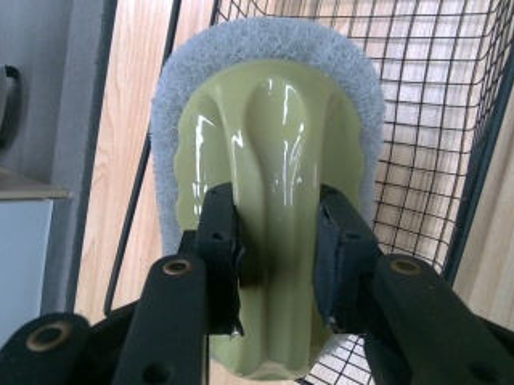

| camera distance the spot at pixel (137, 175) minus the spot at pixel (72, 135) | -959 millimeters |
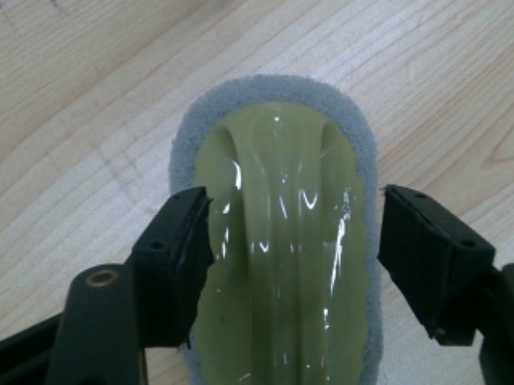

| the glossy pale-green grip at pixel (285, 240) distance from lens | 88 millimeters |
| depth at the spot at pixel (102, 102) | 153 millimeters |
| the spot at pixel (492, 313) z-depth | 66 millimeters |
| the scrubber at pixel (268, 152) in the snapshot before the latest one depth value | 89 millimeters |
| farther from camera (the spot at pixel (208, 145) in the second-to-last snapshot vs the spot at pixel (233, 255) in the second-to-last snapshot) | The spot at pixel (208, 145) in the second-to-last snapshot |
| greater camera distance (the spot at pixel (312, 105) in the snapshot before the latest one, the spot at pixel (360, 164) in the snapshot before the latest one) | The spot at pixel (360, 164) in the snapshot before the latest one |
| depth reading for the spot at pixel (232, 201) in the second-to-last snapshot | 92 millimeters |
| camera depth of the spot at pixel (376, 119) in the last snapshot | 154 millimeters |
